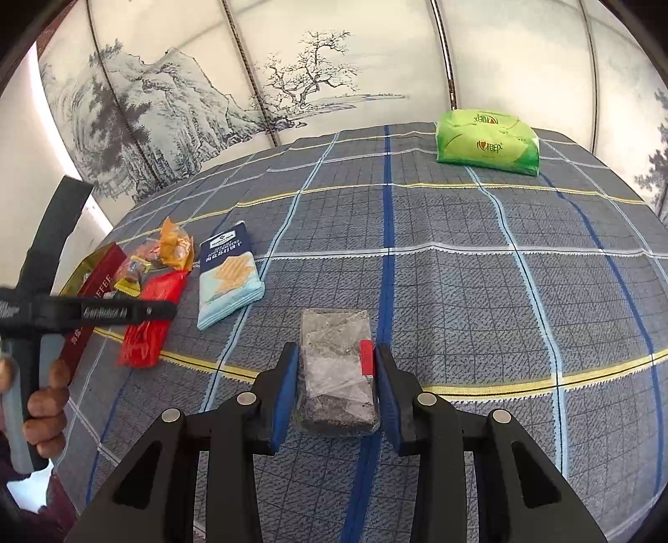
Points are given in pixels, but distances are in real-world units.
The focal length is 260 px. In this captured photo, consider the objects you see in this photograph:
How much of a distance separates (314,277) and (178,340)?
12.8cm

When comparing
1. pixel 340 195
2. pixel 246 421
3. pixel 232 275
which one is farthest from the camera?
pixel 340 195

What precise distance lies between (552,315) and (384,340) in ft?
0.368

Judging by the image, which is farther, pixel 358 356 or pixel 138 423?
pixel 138 423

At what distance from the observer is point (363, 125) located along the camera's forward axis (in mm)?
566

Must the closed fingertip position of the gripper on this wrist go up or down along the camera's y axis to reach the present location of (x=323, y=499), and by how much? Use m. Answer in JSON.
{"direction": "down", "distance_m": 0.065}

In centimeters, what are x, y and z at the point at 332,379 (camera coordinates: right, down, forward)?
(-0.1, 4.0, 10.0)

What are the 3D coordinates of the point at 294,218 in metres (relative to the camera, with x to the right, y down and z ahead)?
(-0.043, -0.068, 0.263)

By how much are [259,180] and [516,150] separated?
0.371 metres

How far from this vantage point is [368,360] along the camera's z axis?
0.105m

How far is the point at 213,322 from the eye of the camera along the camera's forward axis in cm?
18.2

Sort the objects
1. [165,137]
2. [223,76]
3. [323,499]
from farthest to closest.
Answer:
[165,137], [223,76], [323,499]

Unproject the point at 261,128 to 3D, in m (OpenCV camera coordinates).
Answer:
(-0.211, -0.443, 0.616)

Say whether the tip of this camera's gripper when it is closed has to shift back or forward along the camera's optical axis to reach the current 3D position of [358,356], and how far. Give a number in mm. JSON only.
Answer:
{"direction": "back", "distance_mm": 23}

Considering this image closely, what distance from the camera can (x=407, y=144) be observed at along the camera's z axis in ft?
1.155

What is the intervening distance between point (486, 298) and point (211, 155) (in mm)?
838

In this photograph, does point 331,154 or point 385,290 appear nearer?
point 385,290

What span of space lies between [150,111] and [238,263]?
2.687 feet

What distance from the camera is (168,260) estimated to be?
0.806 feet

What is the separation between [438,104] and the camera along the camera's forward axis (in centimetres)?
47.9

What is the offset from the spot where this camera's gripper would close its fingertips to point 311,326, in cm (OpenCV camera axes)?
(-1.2, -1.7, -1.2)

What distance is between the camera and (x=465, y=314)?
0.456ft

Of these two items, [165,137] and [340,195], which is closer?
[340,195]

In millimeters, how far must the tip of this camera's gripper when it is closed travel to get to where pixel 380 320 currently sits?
37

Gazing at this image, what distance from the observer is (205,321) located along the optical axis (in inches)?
6.97

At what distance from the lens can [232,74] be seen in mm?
488

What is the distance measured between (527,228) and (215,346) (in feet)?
0.882
